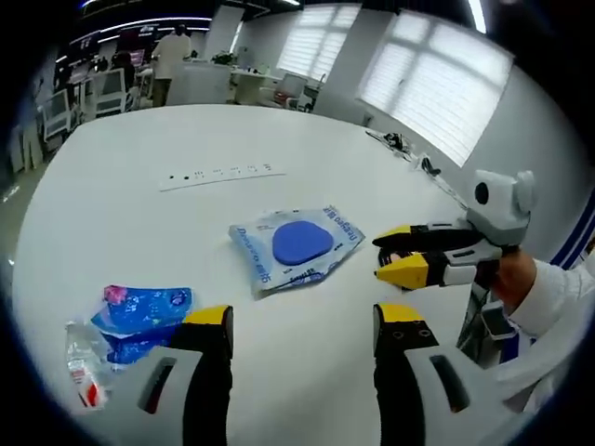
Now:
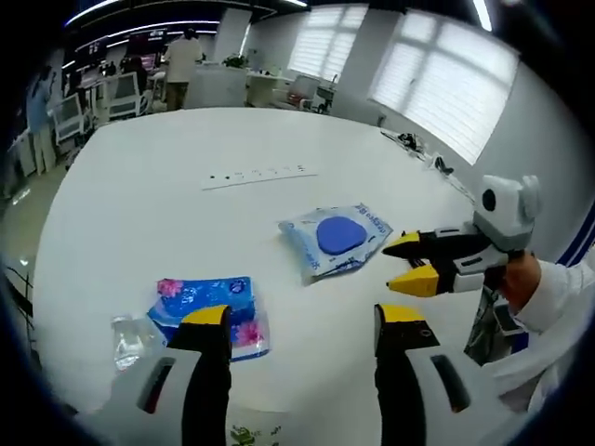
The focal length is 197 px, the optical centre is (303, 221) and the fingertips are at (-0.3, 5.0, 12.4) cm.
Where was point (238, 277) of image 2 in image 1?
[180, 288]
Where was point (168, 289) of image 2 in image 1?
[113, 296]
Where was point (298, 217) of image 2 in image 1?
[255, 222]
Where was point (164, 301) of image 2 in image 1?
[110, 308]
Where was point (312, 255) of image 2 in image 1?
[264, 267]
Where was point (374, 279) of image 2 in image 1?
[341, 290]
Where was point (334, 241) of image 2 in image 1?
[292, 249]
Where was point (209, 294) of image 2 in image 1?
[151, 304]
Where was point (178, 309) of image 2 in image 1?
[121, 318]
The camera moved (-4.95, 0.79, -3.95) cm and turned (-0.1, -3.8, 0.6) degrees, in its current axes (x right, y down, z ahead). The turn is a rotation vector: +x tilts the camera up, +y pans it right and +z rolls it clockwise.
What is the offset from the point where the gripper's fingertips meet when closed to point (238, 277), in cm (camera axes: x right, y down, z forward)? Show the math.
Same point in image 1: (180, 288)
Lens distortion: too large to triangulate
Depth by eye ≈ 24.4 cm
Right of the camera ≈ -8.6 cm
Down from the camera ≈ 7.5 cm
From the fingertips = (right, down, depth) - fingertips = (-8.6, 7.5, 24.4) - (-0.3, 5.0, 12.4) = (-8.3, 2.5, 12.0) cm
If I closed now, would that point be between the fingertips? no
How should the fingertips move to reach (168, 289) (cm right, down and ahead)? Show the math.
Same point in image 1: (113, 296)
Lens distortion: too large to triangulate
Depth by eye ≈ 19.3 cm
Right of the camera ≈ -17.0 cm
Down from the camera ≈ 8.5 cm
From the fingertips = (right, down, depth) - fingertips = (-17.0, 8.5, 19.3) - (-0.3, 5.0, 12.4) = (-16.7, 3.5, 6.9) cm
If I closed now, would that point be between the fingertips? no
